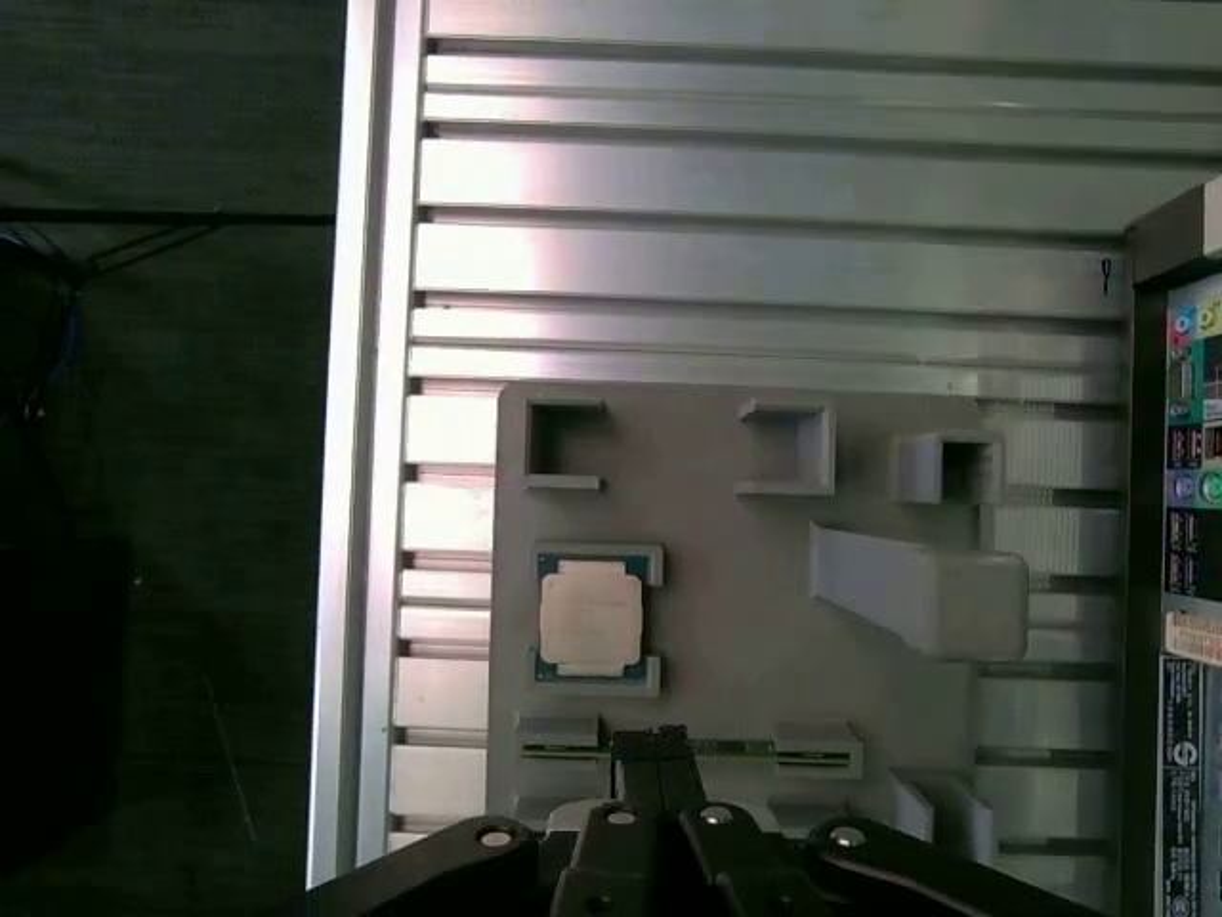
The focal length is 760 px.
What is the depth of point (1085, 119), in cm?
35.0
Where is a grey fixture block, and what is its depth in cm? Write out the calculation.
Position in the image: (951, 602)
Endpoints: (909, 644), (924, 545)
Size in the image = sqrt((924 - 909)^2 + (644 - 545)^2) = 100 px
Actual size ≈ 2.7 cm
Distance = focal length * actual size / size in the image = 760 * 2.7 / 100 = 20.5 cm
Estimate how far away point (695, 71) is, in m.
0.351
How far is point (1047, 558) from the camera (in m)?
0.344
